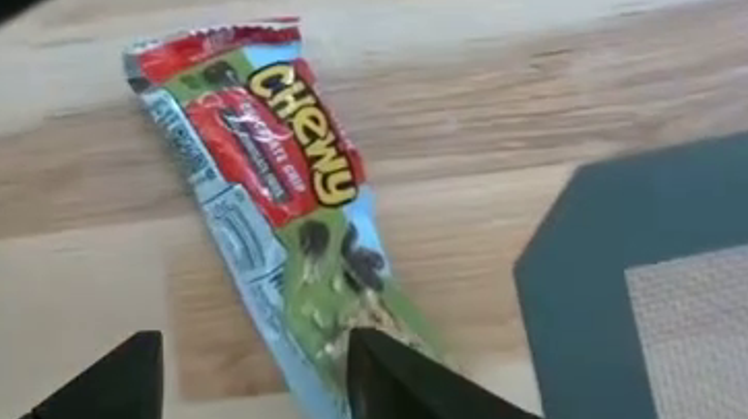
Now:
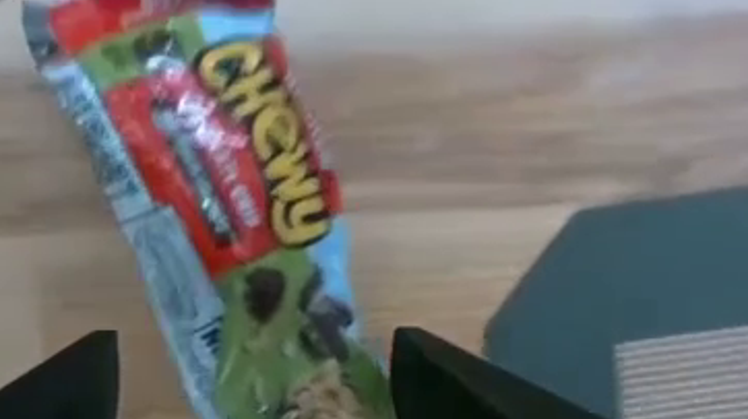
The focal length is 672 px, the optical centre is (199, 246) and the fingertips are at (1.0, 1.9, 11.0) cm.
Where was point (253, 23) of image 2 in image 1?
[286, 52]
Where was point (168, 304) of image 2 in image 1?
[240, 260]
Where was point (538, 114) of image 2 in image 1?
[535, 97]
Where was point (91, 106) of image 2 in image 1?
[177, 117]
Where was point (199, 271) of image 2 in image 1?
[264, 228]
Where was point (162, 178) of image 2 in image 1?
[231, 163]
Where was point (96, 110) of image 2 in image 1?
[180, 120]
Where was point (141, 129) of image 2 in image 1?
[213, 130]
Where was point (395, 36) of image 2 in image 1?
[414, 48]
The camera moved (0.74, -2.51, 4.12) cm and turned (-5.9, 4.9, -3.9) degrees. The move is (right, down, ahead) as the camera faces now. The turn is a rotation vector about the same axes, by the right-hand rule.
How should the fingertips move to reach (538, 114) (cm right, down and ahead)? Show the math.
Match in image 1: (535, 97)
Lens distortion: small
Corrected for the turn = (535, 97) rotated by (5.9, -4.9, 3.9) degrees = (485, 51)
Disparity in y = 51 - 114 = -63 px
Pixels from centre = 51 - 246 = -195 px
Depth = (focal length × move down - pixels from centre × move ahead) / disparity = (672 × (-2.51) - (-195) × 4.12) / (-63) = (-1686.72 - (-803.4)) / (-63) = -883.32 / (-63) = 14.0 cm
Right of the camera = (x - centre x) × depth / focal length = (538 - 199) × 14.0 / 672 = 7.1 cm
Down from the camera = (y - centre y) × depth / focal length = (114 - 246) × 14.0 / 672 = -2.8 cm
Offset = (right, down, depth) - fingertips = (7.1, -2.8, 14.0) - (1.0, 1.9, 11.0) = (6.1, -4.7, 3.0) cm
Between the fingers? no
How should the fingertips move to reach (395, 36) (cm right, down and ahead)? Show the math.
Match in image 1: (414, 48)
Lens distortion: small
Corrected for the turn = (414, 48) rotated by (5.9, -4.9, 3.9) degrees = (374, -10)
Disparity in y = -10 - 36 = -46 px
Pixels from centre = -10 - 246 = -256 px
Depth = (focal length × move down - pixels from centre × move ahead) / disparity = (672 × (-2.51) - (-256) × 4.12) / (-46) = (-1686.72 - (-1054.72)) / (-46) = -632 / (-46) = 13.7 cm
Right of the camera = (x - centre x) × depth / focal length = (395 - 199) × 13.7 / 672 = 4.0 cm
Down from the camera = (y - centre y) × depth / focal length = (36 - 246) × 13.7 / 672 = -4.3 cm
Offset = (right, down, depth) - fingertips = (4.0, -4.3, 13.7) - (1.0, 1.9, 11.0) = (3.0, -6.2, 2.7) cm
Between the fingers? no
